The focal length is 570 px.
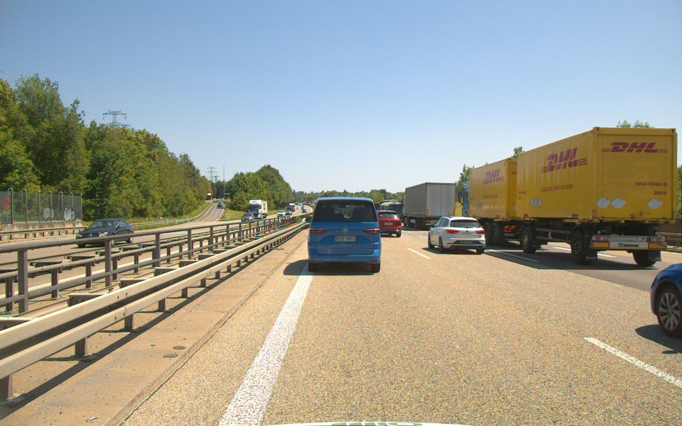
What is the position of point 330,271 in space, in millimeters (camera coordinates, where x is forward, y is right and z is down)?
(15103, -421, 1552)

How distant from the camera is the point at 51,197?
161ft

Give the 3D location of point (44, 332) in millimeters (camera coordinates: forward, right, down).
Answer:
(4123, -2173, 845)

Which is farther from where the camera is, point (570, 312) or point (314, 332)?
point (570, 312)

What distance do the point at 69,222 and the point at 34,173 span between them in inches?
237

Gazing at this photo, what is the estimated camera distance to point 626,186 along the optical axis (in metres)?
17.2

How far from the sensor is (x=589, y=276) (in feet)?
47.8

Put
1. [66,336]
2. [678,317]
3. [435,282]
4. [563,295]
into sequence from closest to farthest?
[66,336], [678,317], [563,295], [435,282]

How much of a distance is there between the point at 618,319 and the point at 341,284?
5.55m

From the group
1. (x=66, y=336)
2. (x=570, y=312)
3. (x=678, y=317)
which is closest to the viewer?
(x=66, y=336)

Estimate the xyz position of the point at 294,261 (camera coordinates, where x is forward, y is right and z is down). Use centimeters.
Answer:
(1792, -163, 155)

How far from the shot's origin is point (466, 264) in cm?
1768

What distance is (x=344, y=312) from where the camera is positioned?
896 centimetres

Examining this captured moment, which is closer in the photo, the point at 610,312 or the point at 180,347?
the point at 180,347

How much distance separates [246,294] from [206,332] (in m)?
3.03

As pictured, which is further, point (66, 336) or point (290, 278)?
point (290, 278)

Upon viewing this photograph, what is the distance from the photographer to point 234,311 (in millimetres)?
8796

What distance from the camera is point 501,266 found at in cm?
1702

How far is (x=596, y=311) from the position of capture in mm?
9252

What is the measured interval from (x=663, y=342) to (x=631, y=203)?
36.7 ft

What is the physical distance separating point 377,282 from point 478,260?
7.22 metres

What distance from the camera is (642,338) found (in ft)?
24.0

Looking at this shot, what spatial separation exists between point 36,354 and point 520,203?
875 inches
